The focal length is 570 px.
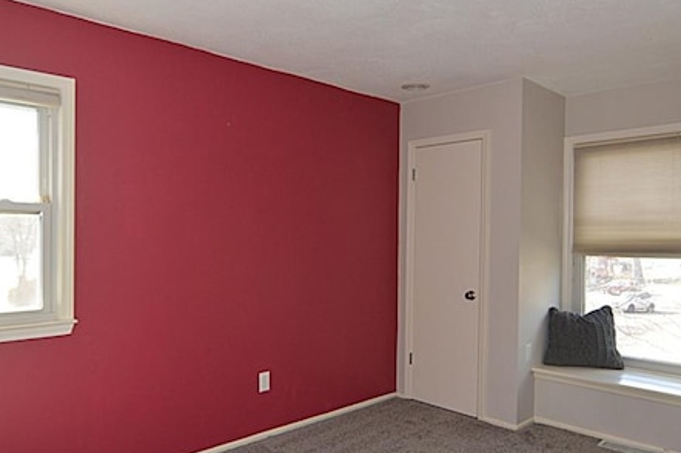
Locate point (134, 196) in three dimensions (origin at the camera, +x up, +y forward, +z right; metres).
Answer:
(0.16, 3.05, -1.10)

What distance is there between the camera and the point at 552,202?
4201 millimetres

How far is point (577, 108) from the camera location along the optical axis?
427cm

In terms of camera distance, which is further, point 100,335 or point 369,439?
point 369,439

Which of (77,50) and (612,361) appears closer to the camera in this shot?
(77,50)

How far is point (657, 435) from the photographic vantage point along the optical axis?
3447mm

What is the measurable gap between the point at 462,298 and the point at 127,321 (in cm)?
235

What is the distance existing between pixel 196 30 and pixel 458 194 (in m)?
2.18

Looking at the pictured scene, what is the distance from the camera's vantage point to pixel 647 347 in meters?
3.93

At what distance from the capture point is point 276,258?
12.3ft

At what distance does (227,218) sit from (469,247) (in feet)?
5.85

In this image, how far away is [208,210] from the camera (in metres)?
3.37

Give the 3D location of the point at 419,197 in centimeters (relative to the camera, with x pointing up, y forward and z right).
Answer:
(22, 450, 63)

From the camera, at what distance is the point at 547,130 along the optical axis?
4133 mm

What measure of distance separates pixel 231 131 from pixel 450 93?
1724 mm

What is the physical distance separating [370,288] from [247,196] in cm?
135

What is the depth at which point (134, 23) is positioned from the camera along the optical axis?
2.95 metres

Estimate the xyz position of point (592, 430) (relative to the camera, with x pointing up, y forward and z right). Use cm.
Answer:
(-136, 372, 168)

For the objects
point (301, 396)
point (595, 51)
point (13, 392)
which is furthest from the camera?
point (301, 396)

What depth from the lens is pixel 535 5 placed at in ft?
8.65

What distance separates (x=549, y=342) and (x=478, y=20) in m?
2.44

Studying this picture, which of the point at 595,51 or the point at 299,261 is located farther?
the point at 299,261

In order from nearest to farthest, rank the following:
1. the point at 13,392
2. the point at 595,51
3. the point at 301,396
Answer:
the point at 13,392 < the point at 595,51 < the point at 301,396
